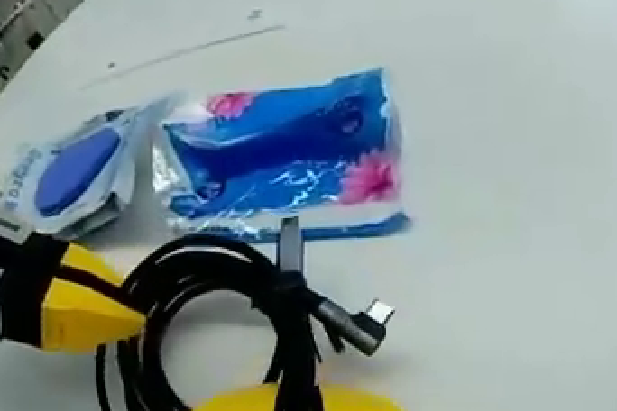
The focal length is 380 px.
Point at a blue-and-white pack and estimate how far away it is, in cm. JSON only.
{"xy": [244, 161], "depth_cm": 20.6}
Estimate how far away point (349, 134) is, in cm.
18.6
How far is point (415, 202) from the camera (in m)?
0.173
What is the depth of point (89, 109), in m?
0.364
